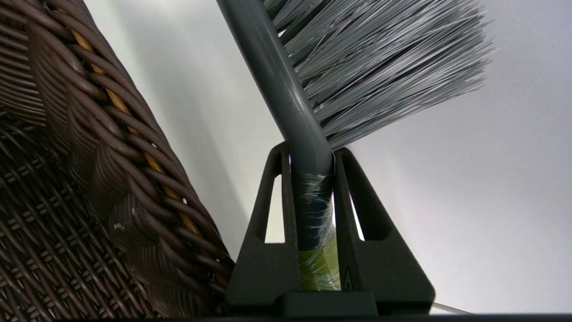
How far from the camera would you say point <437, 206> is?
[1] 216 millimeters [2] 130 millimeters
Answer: 1
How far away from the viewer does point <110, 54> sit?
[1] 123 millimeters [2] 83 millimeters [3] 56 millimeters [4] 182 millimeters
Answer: 2
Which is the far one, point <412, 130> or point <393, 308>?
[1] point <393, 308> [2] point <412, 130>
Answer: 2
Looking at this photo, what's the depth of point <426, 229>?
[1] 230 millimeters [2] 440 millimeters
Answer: 1
